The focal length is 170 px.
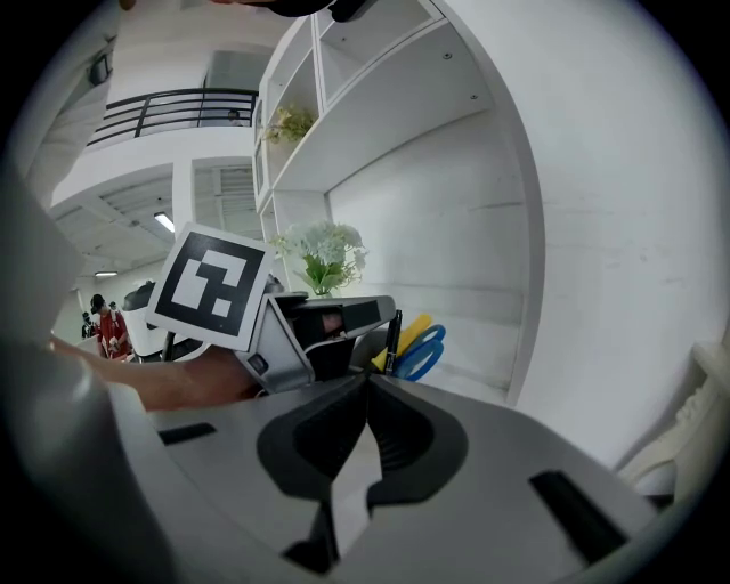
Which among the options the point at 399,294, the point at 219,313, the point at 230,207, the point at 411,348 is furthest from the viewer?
the point at 230,207

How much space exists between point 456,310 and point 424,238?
213mm

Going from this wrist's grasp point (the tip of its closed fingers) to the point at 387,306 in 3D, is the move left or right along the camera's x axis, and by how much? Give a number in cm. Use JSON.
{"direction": "right", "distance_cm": 2.5}

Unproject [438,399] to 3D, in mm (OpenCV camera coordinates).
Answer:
(34, 53, 73)

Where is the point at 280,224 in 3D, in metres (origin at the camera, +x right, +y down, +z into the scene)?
(-0.338, -0.261, 0.598)

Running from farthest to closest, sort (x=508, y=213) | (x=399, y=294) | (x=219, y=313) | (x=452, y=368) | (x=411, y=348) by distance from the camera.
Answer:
(x=399, y=294) > (x=508, y=213) > (x=452, y=368) > (x=411, y=348) > (x=219, y=313)

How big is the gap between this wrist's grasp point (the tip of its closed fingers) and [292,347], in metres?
0.045

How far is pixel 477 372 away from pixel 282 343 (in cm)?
28.6

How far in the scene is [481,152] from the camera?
28.2 centimetres

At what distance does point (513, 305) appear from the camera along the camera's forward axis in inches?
12.51

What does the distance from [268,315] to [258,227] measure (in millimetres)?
5044

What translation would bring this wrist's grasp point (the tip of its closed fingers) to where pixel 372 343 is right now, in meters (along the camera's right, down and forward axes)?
(0.013, 0.024, 0.143)

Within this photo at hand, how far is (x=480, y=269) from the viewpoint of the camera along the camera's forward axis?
0.368 m

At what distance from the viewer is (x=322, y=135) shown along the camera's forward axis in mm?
320

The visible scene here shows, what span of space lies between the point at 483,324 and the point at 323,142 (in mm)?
595

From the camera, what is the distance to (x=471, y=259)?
0.379 m

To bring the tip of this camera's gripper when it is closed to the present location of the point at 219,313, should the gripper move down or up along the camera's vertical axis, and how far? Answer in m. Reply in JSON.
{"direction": "up", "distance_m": 0.042}

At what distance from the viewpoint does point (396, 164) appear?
0.447 m

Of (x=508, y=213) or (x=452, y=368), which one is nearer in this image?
(x=452, y=368)

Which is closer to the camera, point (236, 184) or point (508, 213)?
point (508, 213)

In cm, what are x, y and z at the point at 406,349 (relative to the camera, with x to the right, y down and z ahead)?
(4.6, 6.9, 19.9)

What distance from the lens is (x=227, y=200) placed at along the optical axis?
100.90 inches

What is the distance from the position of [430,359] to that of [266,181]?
0.795 metres

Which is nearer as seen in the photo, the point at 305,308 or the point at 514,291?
the point at 305,308

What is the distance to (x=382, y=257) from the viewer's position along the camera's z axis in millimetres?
585

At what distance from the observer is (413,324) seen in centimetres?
21.1

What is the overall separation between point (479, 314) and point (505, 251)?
0.524 feet
